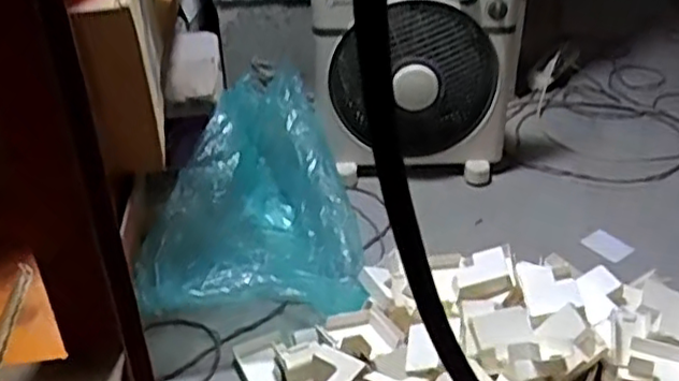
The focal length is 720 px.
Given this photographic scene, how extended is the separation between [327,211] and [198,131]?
0.248 meters

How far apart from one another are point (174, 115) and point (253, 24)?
0.324 meters

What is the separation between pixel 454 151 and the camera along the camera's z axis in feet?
4.112

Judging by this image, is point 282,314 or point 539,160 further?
point 539,160

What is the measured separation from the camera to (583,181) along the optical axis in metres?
1.305

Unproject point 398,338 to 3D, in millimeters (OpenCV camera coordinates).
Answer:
(75, 189, 914)

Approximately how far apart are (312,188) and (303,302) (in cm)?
23.7

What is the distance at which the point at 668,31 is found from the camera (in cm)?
193.2

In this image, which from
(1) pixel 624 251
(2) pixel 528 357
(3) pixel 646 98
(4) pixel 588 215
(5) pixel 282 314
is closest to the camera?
(2) pixel 528 357

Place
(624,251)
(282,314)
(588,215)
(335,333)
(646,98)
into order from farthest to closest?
(646,98), (588,215), (624,251), (282,314), (335,333)

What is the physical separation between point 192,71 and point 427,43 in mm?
392

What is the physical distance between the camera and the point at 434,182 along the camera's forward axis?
1299 mm

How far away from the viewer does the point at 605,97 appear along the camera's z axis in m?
1.538

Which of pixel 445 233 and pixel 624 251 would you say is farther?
pixel 445 233

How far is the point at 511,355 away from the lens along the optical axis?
81.3 cm

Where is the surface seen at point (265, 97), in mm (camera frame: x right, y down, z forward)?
(-136, -173, 1335)

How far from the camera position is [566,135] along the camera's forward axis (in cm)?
140.3

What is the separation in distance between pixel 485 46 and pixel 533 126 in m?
0.327

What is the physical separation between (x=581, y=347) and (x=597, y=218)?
1.736 feet

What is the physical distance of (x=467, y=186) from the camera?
130.0 centimetres

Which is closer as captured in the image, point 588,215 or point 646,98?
point 588,215

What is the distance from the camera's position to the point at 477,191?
1310 mm

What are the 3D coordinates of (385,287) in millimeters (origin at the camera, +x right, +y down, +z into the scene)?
(61, 129, 958)
